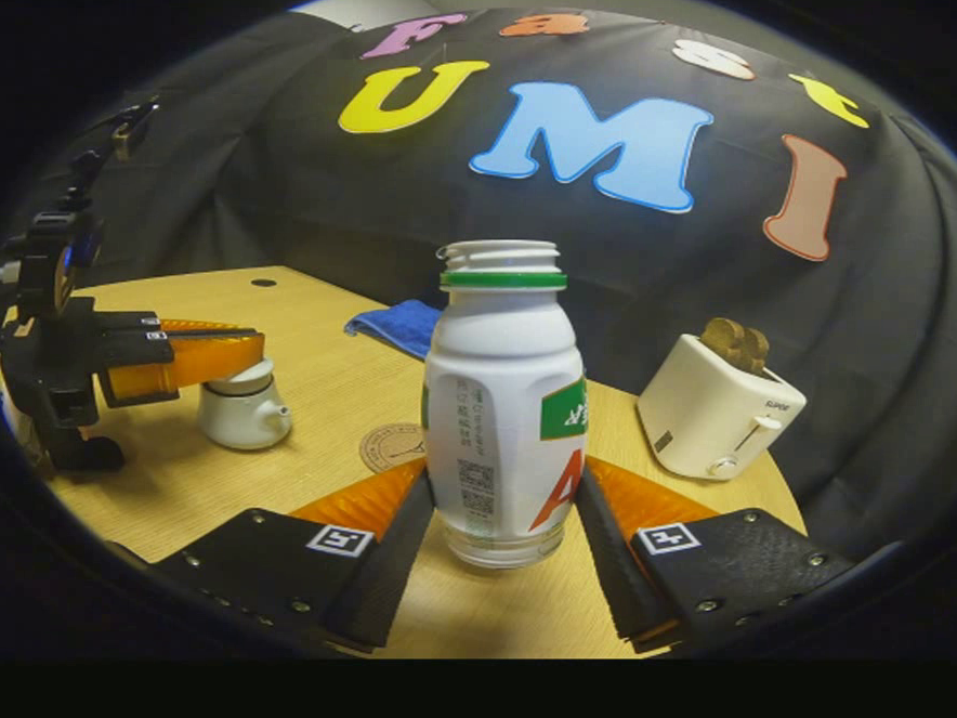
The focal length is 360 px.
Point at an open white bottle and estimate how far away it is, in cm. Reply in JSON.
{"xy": [503, 404], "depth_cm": 10.0}
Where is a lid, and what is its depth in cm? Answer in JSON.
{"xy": [251, 371], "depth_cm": 19.1}
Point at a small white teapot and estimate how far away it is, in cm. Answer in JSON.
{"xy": [244, 415], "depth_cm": 19.1}
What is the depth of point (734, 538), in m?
0.064
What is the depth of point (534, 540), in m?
0.122
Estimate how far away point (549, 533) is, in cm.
12.5
